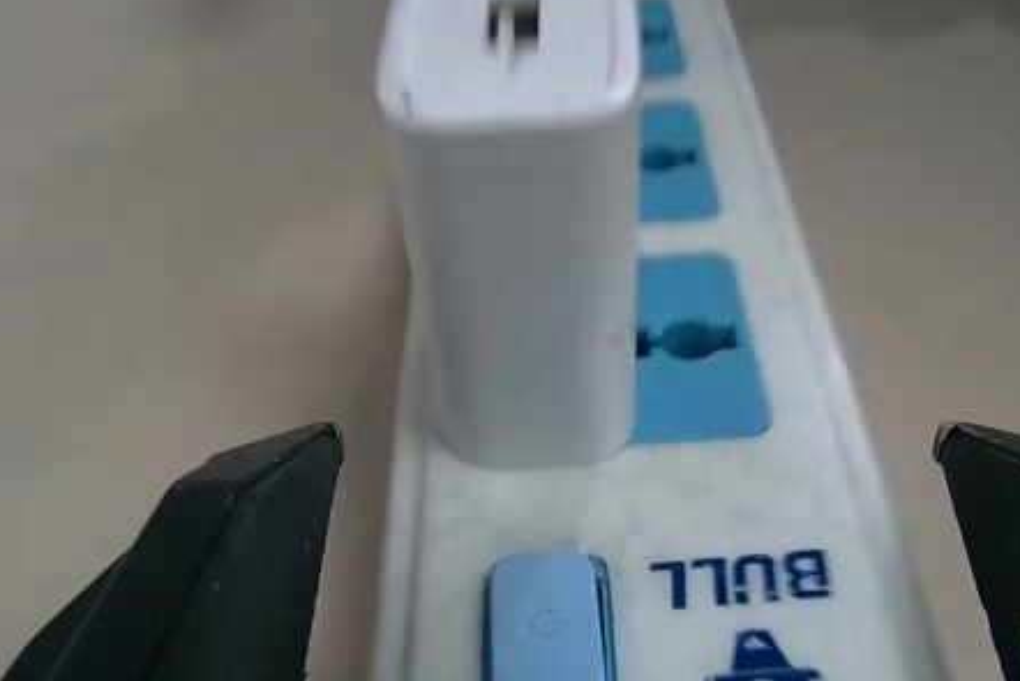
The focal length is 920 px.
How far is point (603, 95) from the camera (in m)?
0.078
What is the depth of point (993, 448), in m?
0.088
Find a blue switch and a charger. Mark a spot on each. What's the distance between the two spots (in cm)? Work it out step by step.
Blue switch: pixel (545, 631), depth ≈ 8.8 cm
Charger: pixel (506, 204), depth ≈ 8.3 cm
Offset across the image ≈ 4.0 cm
Depth offset = 8.8 - 8.3 = 0.5 cm
Distance = √(offset across the image² + depth offset²) = √(4.0² + 0.5²) = 4.0 cm
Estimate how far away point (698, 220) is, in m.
0.134
